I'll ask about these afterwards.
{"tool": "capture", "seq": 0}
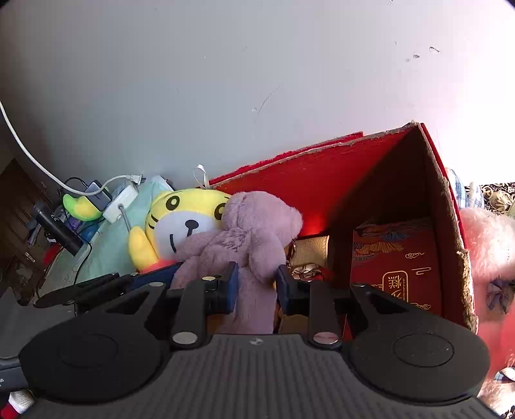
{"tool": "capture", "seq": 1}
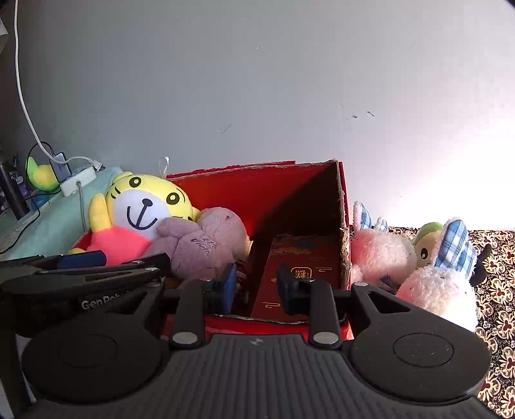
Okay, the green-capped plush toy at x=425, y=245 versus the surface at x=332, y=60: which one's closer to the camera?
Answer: the green-capped plush toy at x=425, y=245
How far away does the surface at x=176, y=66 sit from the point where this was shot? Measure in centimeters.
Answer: 32.9 cm
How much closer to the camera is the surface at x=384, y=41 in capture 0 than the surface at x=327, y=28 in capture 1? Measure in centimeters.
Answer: 6.4 cm
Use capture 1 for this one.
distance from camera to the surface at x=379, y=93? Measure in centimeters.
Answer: 25.3 cm
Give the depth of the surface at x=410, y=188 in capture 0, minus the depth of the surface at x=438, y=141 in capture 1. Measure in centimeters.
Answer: -5.6 cm
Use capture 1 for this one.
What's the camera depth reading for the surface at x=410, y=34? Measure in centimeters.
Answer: 18.9 cm
